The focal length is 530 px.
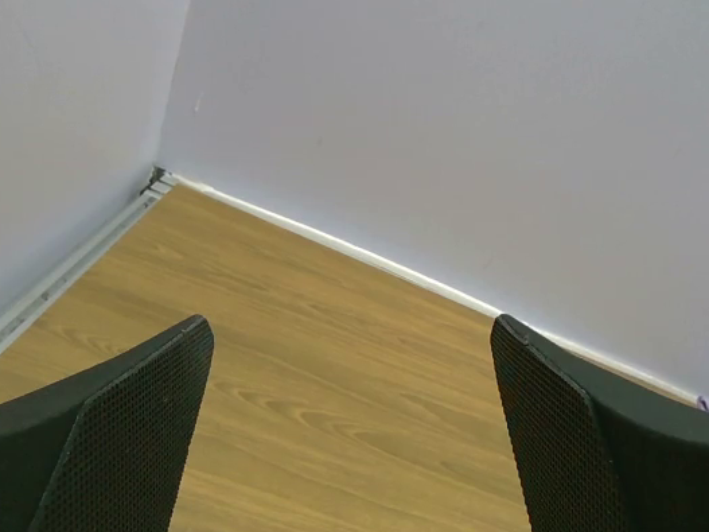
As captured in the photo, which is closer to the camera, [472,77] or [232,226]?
[472,77]

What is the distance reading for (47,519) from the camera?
0.077 meters

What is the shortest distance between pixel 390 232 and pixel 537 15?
34.6cm

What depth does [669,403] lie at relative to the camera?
0.085 metres

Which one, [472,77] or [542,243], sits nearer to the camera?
[472,77]

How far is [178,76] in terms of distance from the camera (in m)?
0.715

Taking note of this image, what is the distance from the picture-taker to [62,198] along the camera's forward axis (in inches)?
21.61

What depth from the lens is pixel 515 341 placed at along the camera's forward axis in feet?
0.419

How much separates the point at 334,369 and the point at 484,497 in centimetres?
20.1

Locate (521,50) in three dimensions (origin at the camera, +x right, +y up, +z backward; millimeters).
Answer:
(207, 267, -642)

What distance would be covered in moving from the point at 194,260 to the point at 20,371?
0.233 meters

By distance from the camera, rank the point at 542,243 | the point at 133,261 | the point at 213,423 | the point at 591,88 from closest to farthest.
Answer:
the point at 213,423, the point at 133,261, the point at 591,88, the point at 542,243

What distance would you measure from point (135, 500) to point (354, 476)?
0.407m

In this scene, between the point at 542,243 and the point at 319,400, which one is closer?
the point at 319,400

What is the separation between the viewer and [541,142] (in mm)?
697

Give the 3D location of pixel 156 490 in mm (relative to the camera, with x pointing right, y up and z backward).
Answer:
(-42, -48, -114)

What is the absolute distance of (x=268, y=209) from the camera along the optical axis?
0.798 meters

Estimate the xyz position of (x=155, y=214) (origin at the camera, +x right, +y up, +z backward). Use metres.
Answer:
(-0.252, 0.065, -0.673)

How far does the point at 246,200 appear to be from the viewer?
795 mm

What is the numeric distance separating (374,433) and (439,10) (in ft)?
1.628

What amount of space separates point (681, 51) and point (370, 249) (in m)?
0.480

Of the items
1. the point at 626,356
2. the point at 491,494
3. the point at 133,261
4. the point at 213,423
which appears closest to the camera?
the point at 213,423

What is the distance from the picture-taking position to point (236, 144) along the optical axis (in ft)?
2.476
